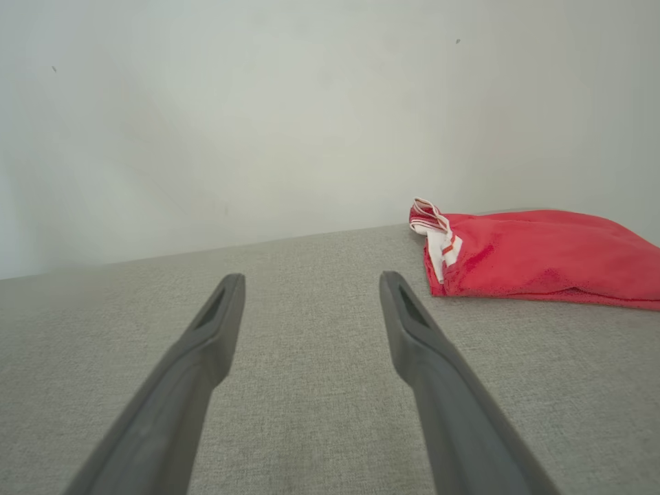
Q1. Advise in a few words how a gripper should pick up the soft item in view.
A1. Pinch a raised fold and lift gently.

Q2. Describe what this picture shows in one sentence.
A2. Two gripper fingers reach over a plain grey fabric-like surface, with a folded red cloth with a white-striped end lying to the right in front of a pale wall.

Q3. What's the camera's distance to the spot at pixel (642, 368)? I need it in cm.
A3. about 19.5 cm

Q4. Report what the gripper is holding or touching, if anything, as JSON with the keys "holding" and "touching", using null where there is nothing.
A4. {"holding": null, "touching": null}

